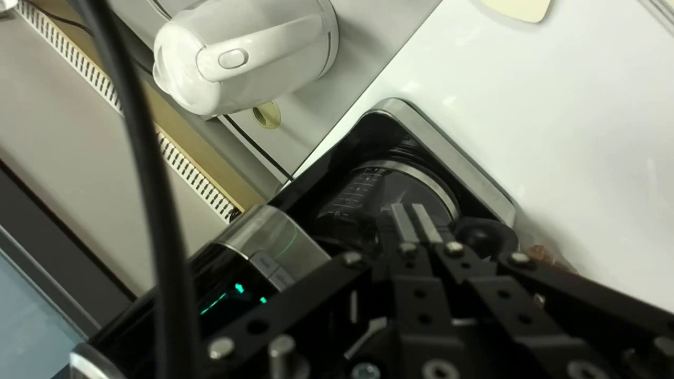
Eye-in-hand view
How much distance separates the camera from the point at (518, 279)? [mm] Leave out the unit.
115
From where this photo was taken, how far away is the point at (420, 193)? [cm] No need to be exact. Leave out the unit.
36
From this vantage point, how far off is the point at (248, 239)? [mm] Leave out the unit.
241
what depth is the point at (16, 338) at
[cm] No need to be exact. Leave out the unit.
54
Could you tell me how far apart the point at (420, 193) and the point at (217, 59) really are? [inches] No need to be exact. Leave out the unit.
10
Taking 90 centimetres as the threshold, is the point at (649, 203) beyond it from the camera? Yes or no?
No.
